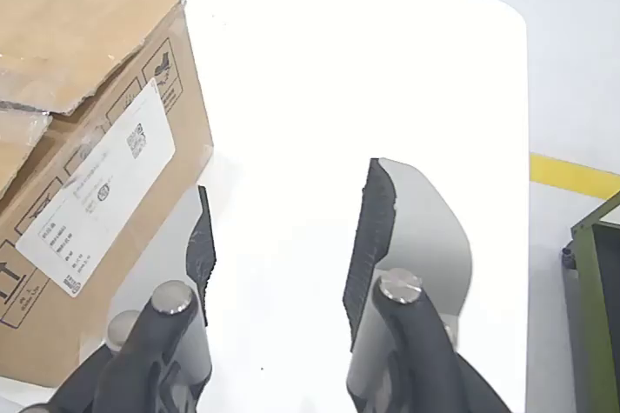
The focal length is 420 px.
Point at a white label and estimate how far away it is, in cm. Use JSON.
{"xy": [68, 239], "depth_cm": 23.9}
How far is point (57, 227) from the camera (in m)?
0.229
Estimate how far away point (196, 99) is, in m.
0.331
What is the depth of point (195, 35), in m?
0.493
